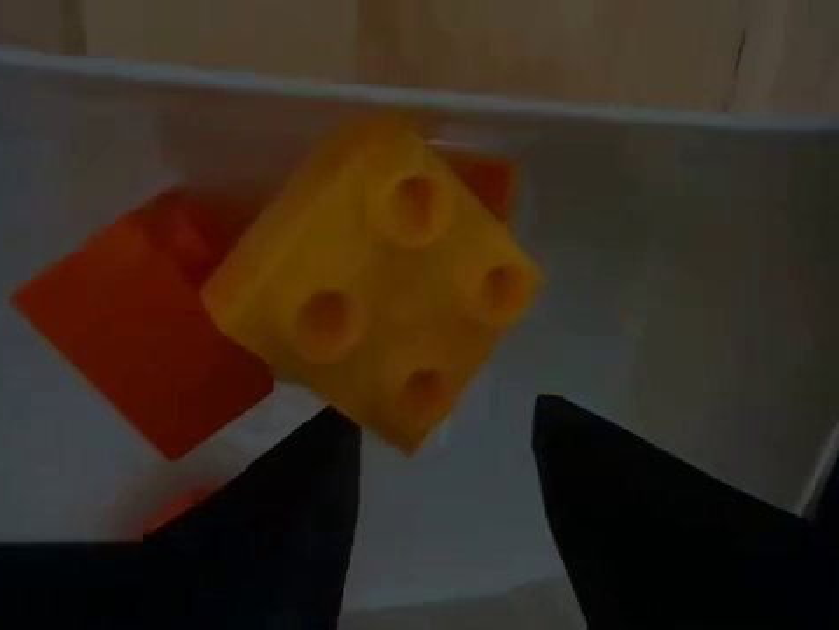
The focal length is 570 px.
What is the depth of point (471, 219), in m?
0.076
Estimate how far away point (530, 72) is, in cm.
11.6
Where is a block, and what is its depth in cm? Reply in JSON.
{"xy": [373, 286], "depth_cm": 7.7}
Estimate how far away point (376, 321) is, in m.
0.079
